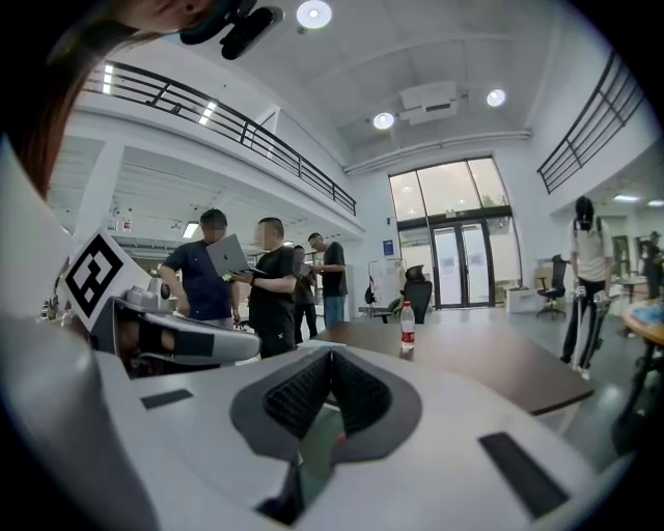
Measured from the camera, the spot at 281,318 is 0.98 m away.
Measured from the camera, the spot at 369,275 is 4.26 m away.
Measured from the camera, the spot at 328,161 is 4.00 m away.
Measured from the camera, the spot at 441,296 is 3.81 m away.
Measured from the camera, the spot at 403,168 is 4.32 m away.
